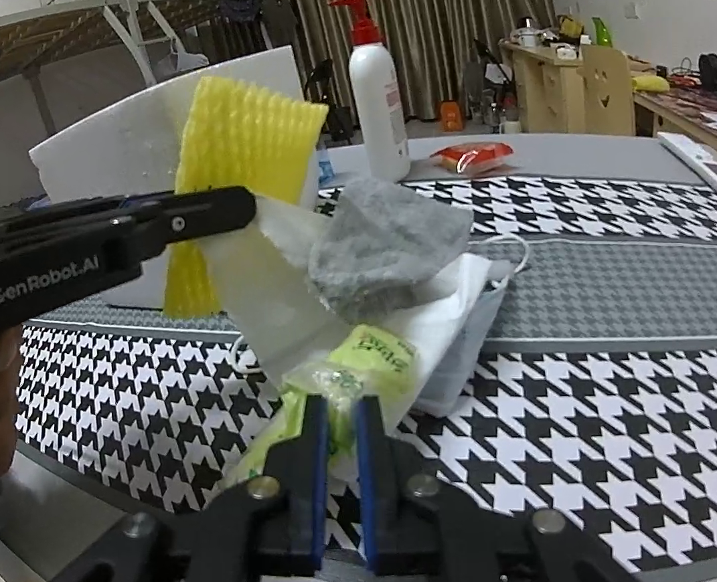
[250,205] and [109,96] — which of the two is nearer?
[250,205]

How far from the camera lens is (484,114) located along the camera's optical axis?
10.095 ft

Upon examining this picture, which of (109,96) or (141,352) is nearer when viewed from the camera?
(141,352)

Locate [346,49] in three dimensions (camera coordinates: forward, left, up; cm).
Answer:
(331.1, 8.9, 222.5)

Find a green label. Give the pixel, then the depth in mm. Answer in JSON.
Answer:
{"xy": [371, 364], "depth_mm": 142}

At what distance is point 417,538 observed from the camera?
0.068 m

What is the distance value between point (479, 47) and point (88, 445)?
3.319 metres

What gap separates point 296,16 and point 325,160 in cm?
365.5

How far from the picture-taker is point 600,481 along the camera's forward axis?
0.133 metres

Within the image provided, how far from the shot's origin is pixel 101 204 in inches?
6.09

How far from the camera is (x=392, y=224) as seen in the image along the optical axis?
162 mm

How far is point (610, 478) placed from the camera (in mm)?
133

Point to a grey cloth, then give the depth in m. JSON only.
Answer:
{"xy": [384, 241], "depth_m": 0.163}

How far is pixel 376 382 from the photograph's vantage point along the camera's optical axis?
13.8 cm

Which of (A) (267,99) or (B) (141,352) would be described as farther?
(B) (141,352)

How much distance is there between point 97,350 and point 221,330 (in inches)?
4.49

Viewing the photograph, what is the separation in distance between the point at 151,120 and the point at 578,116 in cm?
178.5

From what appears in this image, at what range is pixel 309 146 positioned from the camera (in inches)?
7.19

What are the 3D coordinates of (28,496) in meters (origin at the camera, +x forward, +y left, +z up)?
(0.162, 0.196, -0.122)

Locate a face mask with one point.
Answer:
[481, 314]
